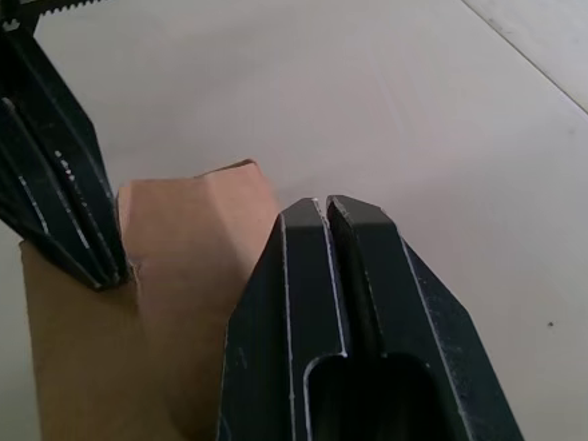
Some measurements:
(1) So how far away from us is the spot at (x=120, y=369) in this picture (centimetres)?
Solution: 10.1
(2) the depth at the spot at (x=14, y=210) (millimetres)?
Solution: 115
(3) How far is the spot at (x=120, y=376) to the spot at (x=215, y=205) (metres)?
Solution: 0.040
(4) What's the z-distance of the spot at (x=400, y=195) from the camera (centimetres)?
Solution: 20.3
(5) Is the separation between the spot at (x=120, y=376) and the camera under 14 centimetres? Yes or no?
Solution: yes
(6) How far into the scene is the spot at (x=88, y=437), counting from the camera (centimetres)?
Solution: 9.4
